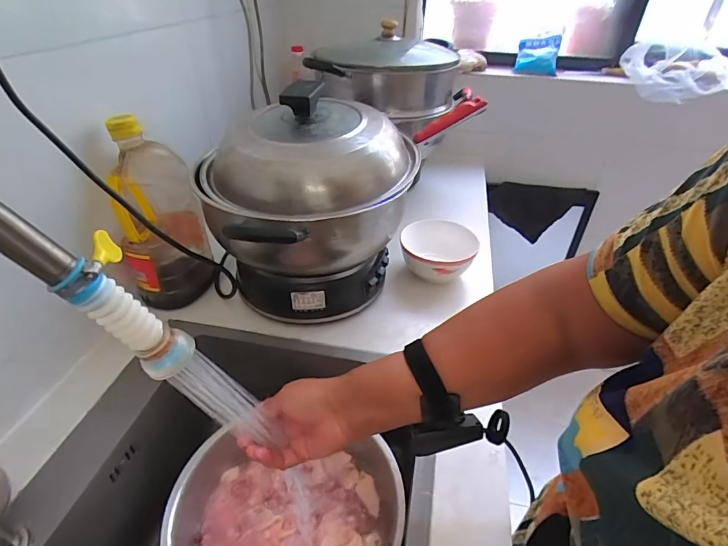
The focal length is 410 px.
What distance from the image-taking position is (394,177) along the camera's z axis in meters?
0.553

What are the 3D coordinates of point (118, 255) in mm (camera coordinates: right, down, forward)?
(-171, -12, 289)

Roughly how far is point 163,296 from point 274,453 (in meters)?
0.333

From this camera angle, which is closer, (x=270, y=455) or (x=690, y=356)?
(x=690, y=356)

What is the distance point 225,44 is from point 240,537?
0.728 metres

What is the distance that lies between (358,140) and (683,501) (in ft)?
1.502

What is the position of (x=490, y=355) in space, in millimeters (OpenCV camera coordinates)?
(110, 72, 358)

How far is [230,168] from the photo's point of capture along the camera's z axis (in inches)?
21.02

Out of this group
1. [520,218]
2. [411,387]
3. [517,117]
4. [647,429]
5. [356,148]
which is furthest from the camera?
[520,218]

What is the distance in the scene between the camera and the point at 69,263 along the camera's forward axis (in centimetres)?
26.0

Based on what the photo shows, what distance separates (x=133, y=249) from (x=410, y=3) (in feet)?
2.535

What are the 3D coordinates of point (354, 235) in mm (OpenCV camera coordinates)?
(-12, -48, 538)

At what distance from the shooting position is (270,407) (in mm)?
425

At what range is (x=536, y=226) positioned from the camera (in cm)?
112.3

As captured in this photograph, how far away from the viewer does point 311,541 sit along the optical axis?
1.745ft

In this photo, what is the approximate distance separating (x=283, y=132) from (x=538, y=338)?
392 millimetres

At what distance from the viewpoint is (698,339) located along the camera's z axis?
23.3 cm

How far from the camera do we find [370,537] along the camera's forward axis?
0.536m

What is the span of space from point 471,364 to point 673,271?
0.166 m

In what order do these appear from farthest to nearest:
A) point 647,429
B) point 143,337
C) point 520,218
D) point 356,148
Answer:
point 520,218, point 356,148, point 143,337, point 647,429

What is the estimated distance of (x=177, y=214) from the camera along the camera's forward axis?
62.9 centimetres

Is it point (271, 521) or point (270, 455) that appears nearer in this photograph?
point (270, 455)

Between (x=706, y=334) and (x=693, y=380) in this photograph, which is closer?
(x=693, y=380)
